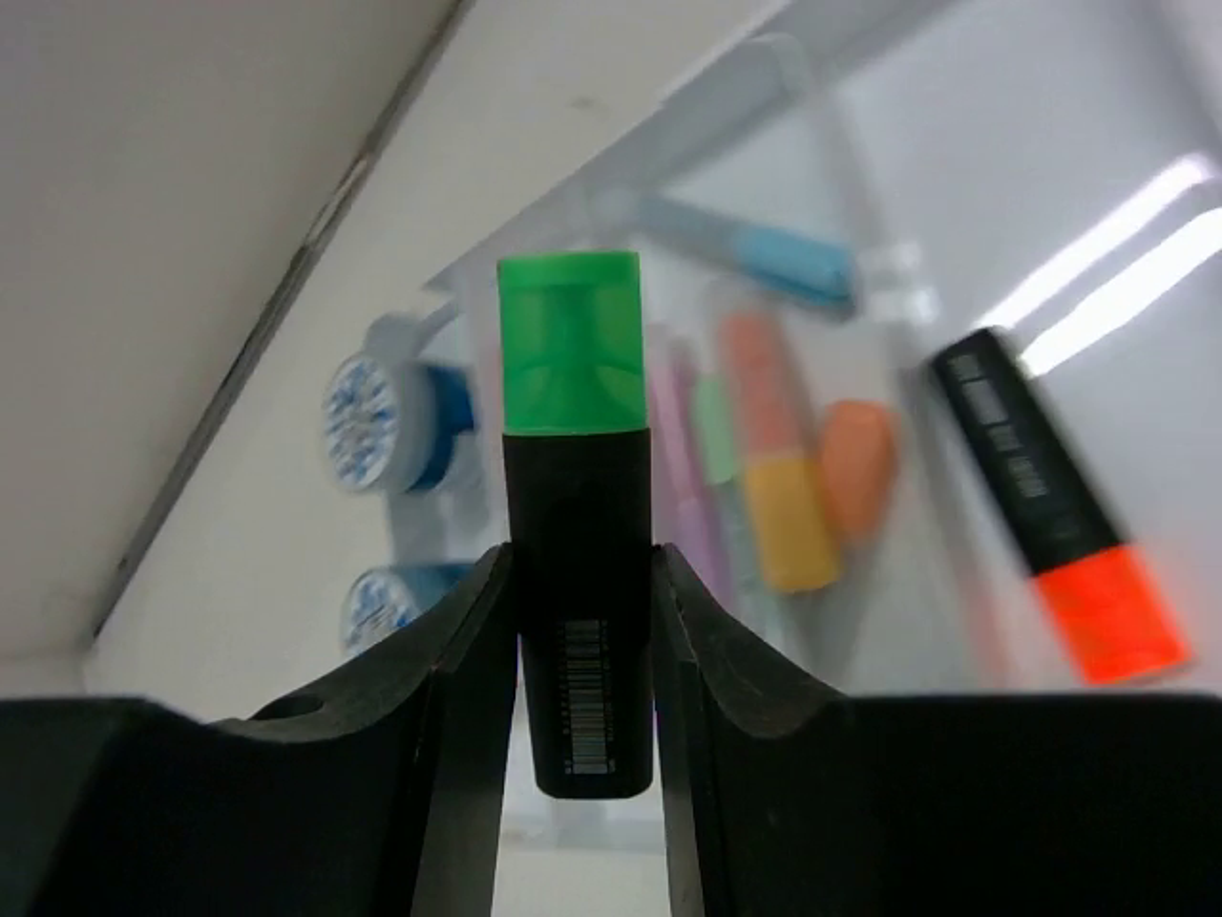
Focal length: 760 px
What's the distance to the pink highlighter from the camera position?
(A) 15 cm
(B) 30 cm
Answer:
B
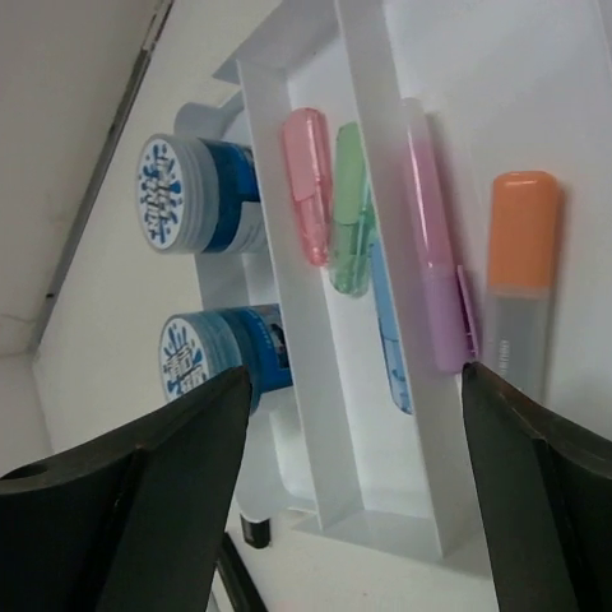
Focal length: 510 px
What's the distance to the pink-capped highlighter at (304, 134) from the camera position?
(A) 17 cm
(B) 27 cm
Answer:
B
